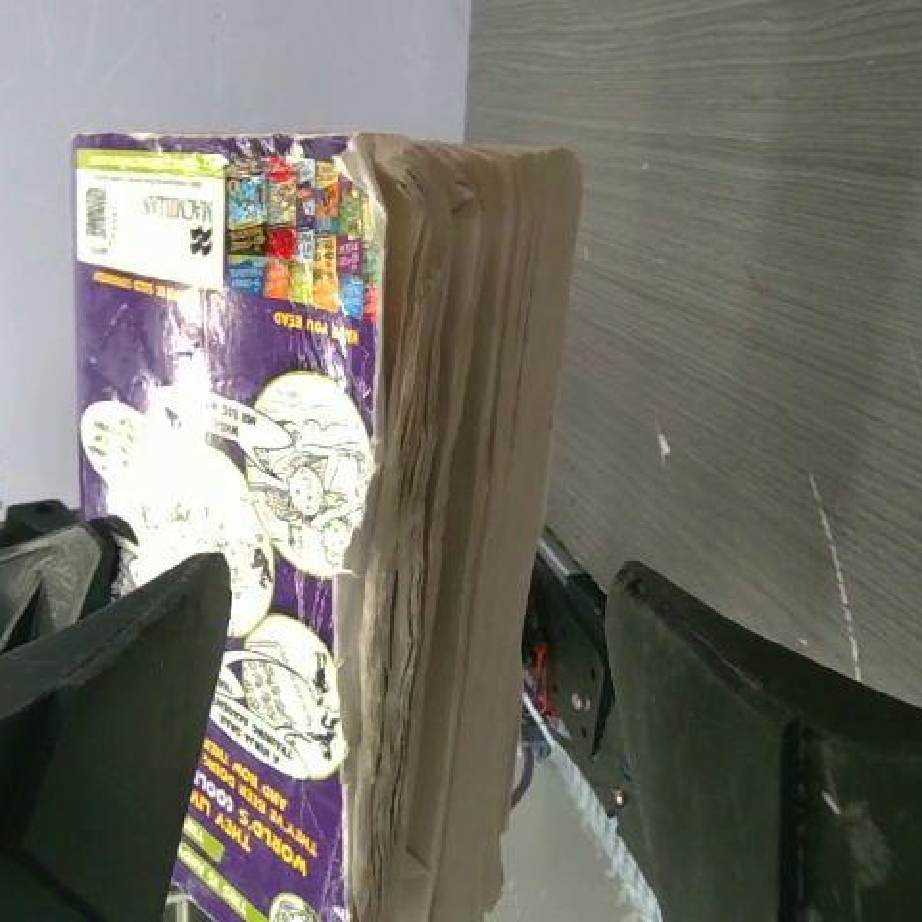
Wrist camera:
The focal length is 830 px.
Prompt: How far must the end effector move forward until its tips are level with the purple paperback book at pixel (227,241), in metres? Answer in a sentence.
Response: The remaining forward travel before the fingers are even with the purple paperback book at pixel (227,241) is 0.06 m.

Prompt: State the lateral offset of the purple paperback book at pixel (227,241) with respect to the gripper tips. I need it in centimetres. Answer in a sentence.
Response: The side-to-side move that centers the gripper on the purple paperback book at pixel (227,241) is 4 cm left.

